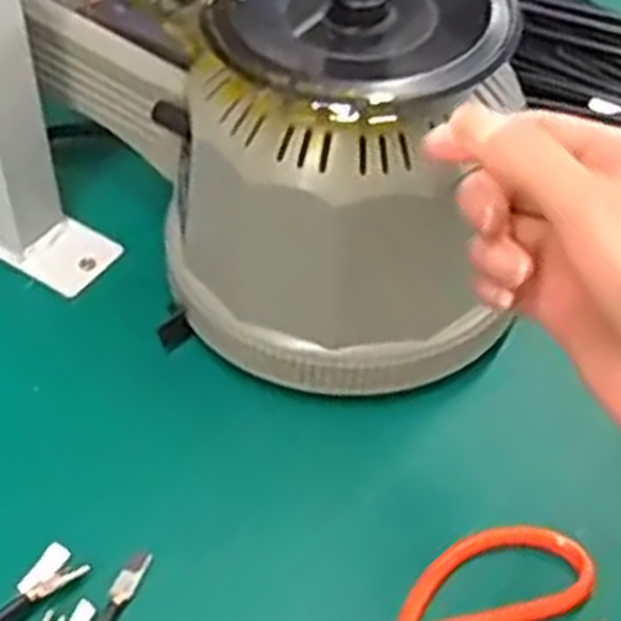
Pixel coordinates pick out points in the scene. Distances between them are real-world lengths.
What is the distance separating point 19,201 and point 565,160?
261 millimetres

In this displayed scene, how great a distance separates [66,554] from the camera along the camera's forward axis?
0.394 meters

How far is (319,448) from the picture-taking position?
42.7 centimetres

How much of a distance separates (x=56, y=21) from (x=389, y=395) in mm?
220

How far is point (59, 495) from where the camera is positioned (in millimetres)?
417

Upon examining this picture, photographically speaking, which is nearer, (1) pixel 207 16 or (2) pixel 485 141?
(2) pixel 485 141

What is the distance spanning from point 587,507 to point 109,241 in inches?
9.82

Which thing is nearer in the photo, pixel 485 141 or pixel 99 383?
pixel 485 141

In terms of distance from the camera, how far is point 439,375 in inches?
16.99

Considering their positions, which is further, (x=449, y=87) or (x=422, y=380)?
(x=422, y=380)

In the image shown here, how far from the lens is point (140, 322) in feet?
1.558

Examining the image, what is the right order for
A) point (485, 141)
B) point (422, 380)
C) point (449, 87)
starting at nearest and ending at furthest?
point (485, 141)
point (449, 87)
point (422, 380)

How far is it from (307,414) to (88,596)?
0.114 m

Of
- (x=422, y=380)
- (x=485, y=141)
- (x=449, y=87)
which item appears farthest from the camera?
(x=422, y=380)

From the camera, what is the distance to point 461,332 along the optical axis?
42.5 cm

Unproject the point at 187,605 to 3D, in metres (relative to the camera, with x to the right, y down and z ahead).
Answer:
(-0.046, 0.107, 0.386)

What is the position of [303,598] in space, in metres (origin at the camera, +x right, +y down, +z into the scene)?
(-0.003, 0.105, 0.388)

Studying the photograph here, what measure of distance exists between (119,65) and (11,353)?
138 mm

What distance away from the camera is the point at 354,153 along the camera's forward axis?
373 mm

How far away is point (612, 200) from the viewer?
304mm

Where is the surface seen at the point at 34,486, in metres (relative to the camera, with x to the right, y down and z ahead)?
(-0.111, 0.070, 0.419)

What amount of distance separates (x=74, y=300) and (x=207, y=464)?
114 mm

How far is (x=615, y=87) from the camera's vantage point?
20.77 inches
